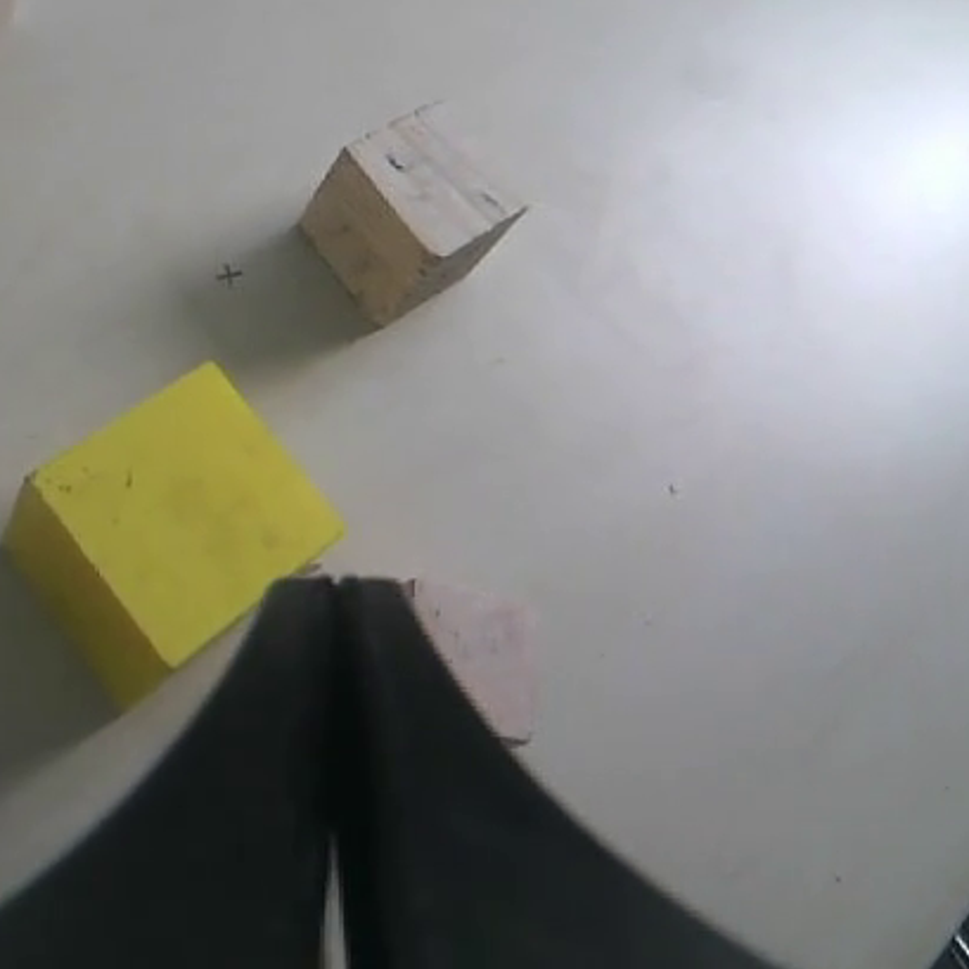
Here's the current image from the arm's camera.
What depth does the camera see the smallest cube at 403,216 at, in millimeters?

I'd say 379 mm.

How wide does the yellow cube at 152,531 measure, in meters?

Best guess: 0.076 m.

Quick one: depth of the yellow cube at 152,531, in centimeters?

29.0 cm from the camera.

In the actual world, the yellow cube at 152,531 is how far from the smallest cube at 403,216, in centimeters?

14.2 cm

